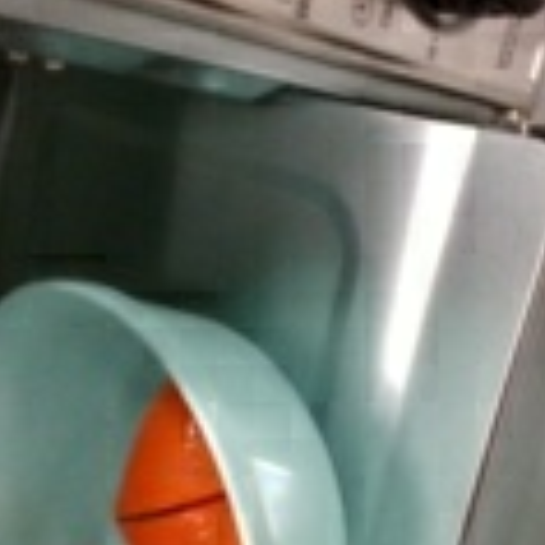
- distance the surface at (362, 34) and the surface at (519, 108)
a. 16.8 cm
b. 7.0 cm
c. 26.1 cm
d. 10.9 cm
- b.
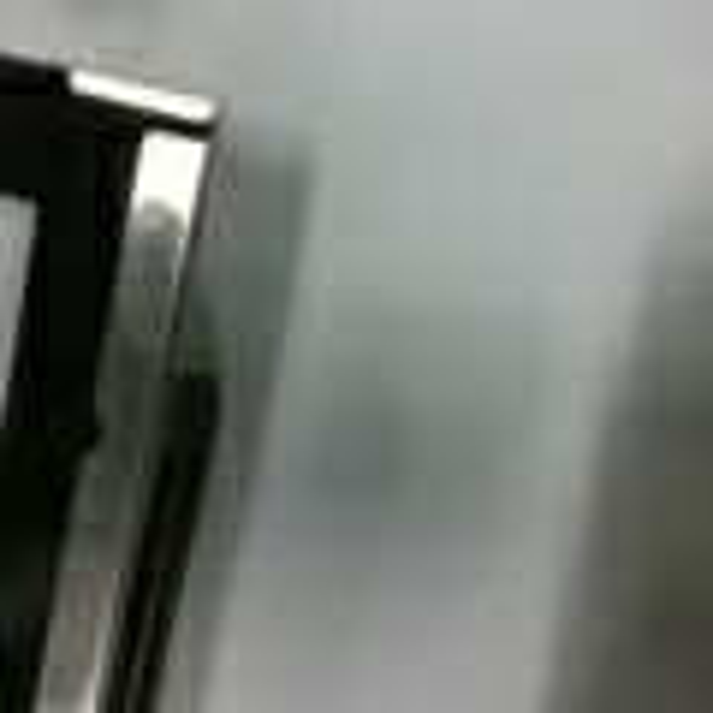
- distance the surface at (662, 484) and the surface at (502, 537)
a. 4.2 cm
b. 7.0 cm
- a.
